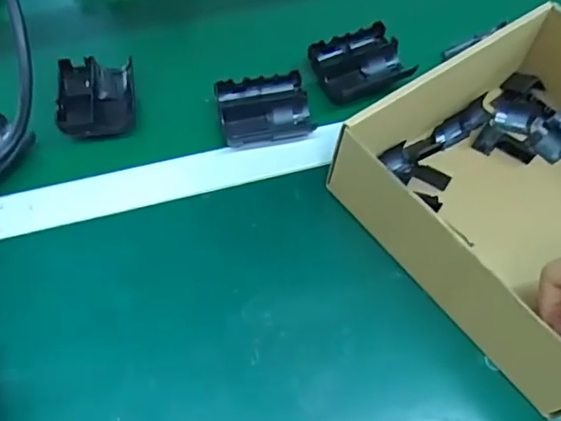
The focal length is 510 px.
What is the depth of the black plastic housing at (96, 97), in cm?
46.0
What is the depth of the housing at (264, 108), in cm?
45.9
